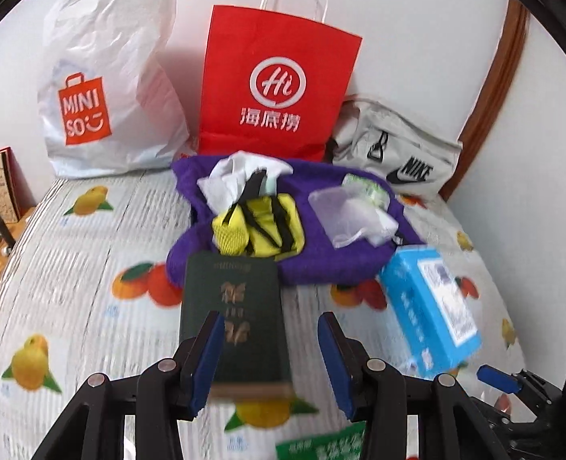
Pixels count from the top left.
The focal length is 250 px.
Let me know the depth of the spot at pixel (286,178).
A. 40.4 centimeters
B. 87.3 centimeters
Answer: A
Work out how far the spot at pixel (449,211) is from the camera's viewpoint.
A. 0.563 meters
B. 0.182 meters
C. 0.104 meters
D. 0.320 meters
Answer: A
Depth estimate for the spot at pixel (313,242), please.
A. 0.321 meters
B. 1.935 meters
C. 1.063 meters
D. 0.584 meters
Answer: A
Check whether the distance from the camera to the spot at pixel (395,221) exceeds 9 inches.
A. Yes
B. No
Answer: A
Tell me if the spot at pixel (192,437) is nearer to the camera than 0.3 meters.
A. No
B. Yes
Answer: B
